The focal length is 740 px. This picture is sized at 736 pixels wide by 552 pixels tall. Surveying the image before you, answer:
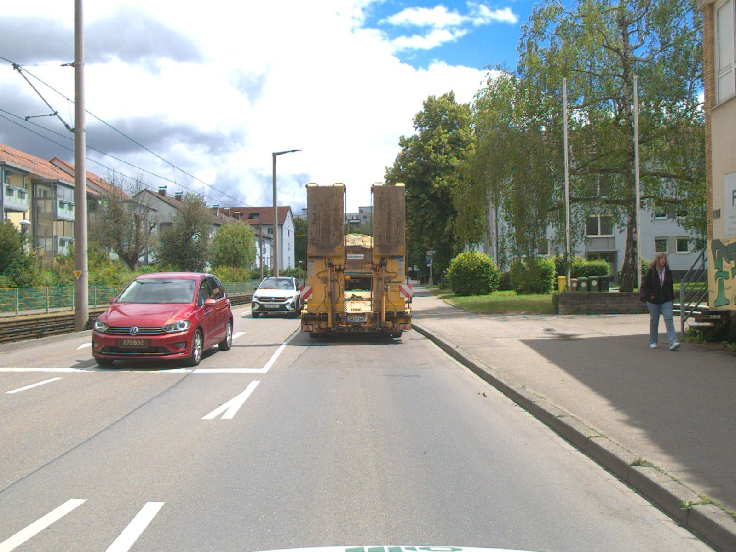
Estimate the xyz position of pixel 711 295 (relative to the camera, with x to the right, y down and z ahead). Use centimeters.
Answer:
(620, 34, 1343)

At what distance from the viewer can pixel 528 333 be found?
18.5m

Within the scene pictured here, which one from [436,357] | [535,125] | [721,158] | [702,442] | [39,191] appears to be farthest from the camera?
[39,191]

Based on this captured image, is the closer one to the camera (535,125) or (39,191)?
(535,125)

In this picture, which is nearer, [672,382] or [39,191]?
[672,382]

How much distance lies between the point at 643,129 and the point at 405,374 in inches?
820

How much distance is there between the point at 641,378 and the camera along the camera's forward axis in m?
10.2

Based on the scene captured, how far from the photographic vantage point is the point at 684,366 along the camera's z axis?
1120 cm

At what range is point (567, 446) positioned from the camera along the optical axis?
7.14 m

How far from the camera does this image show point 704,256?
542 inches

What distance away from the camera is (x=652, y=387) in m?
9.44

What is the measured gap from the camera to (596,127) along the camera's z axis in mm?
31436

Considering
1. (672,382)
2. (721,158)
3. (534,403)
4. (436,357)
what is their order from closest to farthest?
(534,403), (672,382), (436,357), (721,158)

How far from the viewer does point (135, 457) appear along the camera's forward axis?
6440 millimetres

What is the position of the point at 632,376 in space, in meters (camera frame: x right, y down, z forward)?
(3.73, 1.35, 10.49)

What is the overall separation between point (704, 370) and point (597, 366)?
155cm

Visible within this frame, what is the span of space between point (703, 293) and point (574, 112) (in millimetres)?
18732

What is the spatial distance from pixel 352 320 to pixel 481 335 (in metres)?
3.49

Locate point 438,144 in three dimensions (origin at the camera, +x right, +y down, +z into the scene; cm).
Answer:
(596, -1067, 6315)

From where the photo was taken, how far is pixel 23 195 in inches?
1863

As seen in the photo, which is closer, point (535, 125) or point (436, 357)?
point (436, 357)

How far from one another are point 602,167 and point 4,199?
3515 cm

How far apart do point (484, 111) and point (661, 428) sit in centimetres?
2639
